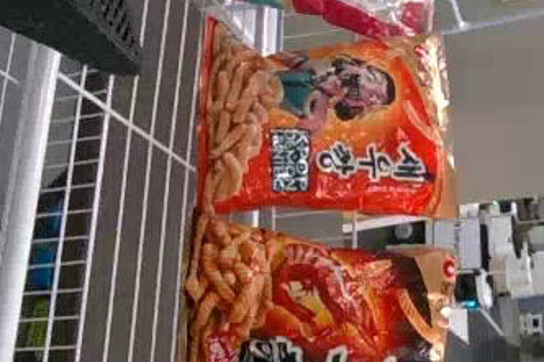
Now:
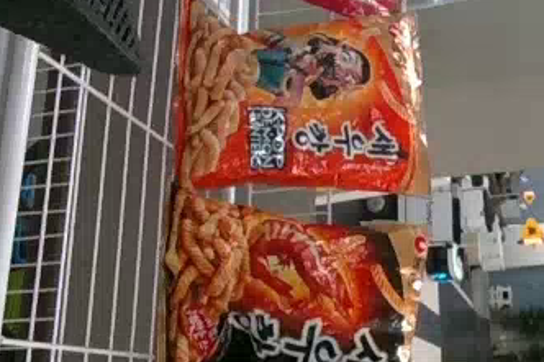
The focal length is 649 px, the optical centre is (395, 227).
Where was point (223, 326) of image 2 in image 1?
[245, 355]
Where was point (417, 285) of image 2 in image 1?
[445, 312]
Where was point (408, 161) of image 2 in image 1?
[435, 183]
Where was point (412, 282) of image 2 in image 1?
[440, 308]
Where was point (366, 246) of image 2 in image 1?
[392, 271]
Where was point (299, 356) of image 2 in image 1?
out of view
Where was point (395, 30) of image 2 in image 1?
[421, 50]
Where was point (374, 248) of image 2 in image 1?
[400, 272]
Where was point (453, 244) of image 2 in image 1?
[481, 271]
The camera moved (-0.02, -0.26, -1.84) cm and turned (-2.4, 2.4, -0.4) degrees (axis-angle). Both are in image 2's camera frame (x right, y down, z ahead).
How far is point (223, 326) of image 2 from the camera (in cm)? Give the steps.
Same point in image 1: (245, 355)
Lens distortion: small
Without the rotation = (245, 355) rotated by (2.4, -2.4, 0.4) degrees = (216, 327)
Parallax in x = 216 - 223 = -7 px, too small to triangulate
Depth by eye ≈ 48.4 cm
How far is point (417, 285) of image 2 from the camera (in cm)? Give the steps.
Same point in image 1: (445, 312)
Lens distortion: small
Without the rotation = (445, 312) rotated by (2.4, -2.4, 0.4) degrees = (417, 285)
Parallax in x = 417 - 417 = 0 px, too small to triangulate
Depth by eye ≈ 52.0 cm
